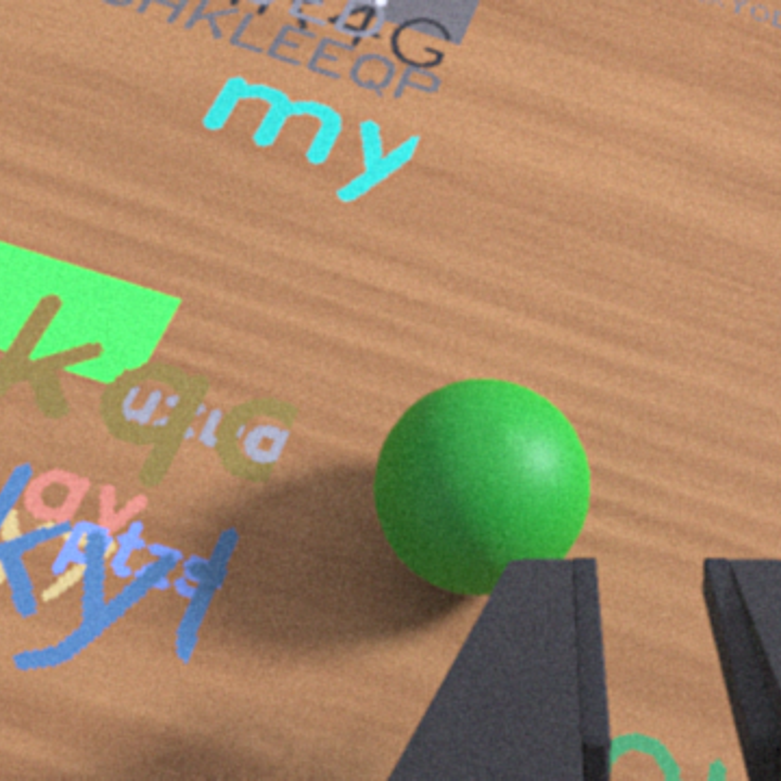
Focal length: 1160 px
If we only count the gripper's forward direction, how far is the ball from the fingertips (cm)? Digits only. 0.9
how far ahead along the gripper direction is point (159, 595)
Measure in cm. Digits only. 1.4
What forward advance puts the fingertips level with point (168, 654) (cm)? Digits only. 0.8
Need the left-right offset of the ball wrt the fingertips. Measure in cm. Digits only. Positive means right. -1.7
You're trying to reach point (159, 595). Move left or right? left
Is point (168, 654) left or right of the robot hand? left
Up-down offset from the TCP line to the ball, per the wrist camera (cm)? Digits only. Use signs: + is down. -0.6
